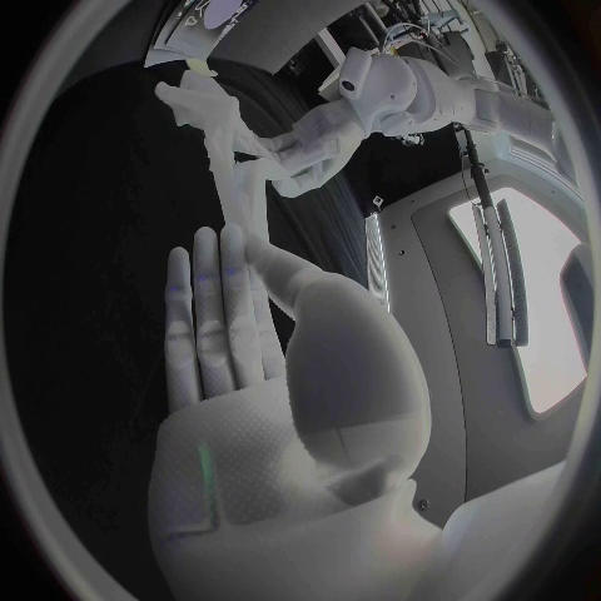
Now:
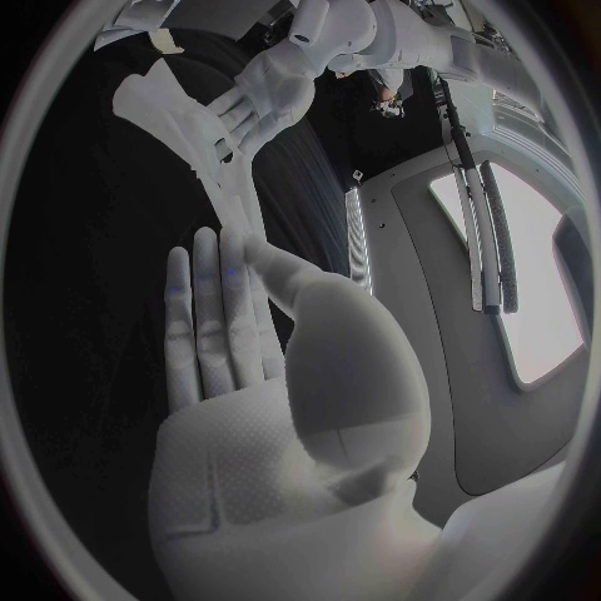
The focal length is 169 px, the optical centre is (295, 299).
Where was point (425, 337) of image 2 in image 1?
[441, 366]
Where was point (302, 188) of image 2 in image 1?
[326, 215]
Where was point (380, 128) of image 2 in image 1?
[400, 155]
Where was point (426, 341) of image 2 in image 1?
[442, 370]
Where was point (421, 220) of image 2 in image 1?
[440, 249]
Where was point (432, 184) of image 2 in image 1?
[451, 211]
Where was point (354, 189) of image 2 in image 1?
[375, 215]
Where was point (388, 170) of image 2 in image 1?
[408, 197]
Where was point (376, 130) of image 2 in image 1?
[396, 157]
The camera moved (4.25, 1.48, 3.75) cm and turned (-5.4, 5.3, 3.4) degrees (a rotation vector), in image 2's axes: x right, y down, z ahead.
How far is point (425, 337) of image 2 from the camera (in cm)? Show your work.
In image 1: (441, 366)
Lens distortion: too large to triangulate
Depth ≈ 104.7 cm
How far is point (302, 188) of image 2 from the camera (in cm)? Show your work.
In image 1: (326, 215)
Lens distortion: too large to triangulate
Depth ≈ 117.6 cm
